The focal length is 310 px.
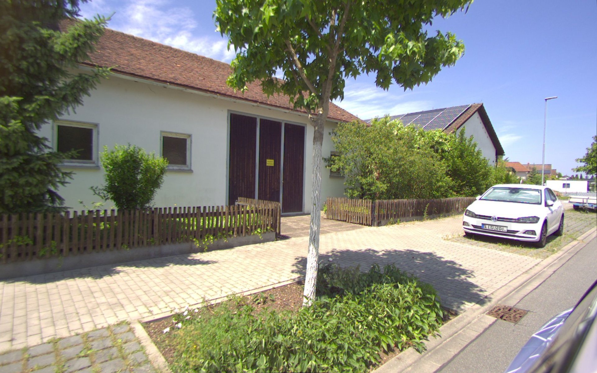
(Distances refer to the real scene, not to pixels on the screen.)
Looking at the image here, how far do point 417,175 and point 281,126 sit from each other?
517 cm

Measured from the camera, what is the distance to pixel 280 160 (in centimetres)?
1055

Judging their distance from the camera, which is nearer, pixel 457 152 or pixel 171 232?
pixel 171 232

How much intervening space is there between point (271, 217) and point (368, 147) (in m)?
4.09

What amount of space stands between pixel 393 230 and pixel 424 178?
4242 mm

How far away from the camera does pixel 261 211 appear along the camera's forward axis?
21.6 feet

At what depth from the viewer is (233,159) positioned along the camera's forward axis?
9395 mm

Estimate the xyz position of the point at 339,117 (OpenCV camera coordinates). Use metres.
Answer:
(1.72, -2.39, 11.79)

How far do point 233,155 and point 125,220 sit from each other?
4.79 m

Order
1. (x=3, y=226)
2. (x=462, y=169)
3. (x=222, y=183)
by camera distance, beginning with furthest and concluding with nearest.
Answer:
(x=462, y=169)
(x=222, y=183)
(x=3, y=226)

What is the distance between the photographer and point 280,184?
417 inches

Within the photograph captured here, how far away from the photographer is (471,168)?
15.3 meters

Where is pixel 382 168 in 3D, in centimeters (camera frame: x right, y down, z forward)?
(294, -45, 1029)

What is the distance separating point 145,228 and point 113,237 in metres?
0.51

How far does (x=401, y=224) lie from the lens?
391 inches

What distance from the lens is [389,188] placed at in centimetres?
1049

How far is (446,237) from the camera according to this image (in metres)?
8.01

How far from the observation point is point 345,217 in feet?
33.3

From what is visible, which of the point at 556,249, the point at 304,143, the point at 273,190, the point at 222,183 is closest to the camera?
the point at 556,249

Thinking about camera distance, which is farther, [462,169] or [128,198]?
[462,169]

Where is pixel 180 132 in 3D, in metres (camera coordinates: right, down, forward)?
(-3.08, -1.31, 8.37)

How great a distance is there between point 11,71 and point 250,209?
4.55 metres

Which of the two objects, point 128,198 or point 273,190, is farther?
point 273,190
